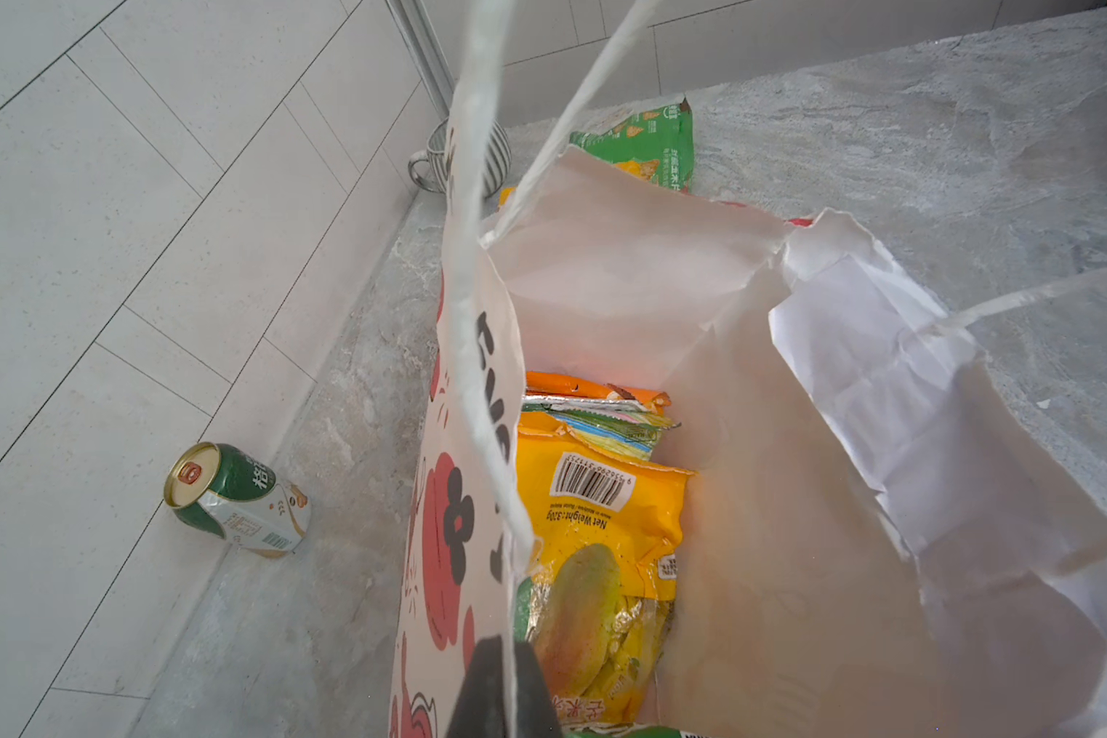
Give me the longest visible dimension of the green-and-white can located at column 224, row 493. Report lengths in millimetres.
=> 120 millimeters
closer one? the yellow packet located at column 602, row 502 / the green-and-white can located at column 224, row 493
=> the yellow packet
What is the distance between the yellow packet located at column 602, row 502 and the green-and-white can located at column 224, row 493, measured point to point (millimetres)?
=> 293 millimeters
